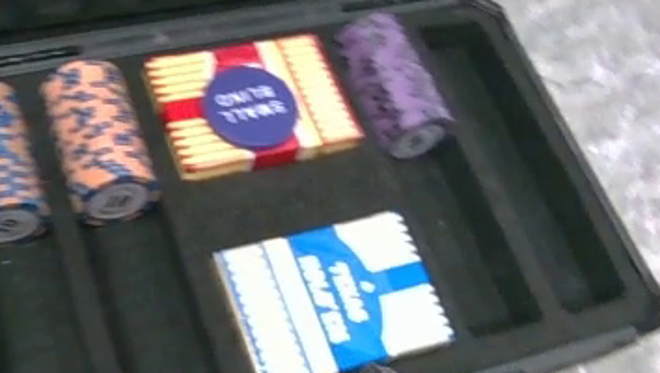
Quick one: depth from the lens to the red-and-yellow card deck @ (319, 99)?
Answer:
41.1 cm.
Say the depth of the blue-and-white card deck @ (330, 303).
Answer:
35.4 cm.
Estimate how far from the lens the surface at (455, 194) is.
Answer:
43.7 cm.
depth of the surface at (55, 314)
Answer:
34.2 cm.
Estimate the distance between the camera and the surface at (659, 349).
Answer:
48.8 cm.
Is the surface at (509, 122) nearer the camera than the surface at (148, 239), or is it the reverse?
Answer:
The surface at (148, 239).
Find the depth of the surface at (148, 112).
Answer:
38.6 cm.
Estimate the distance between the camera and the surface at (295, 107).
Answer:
40.0 cm.
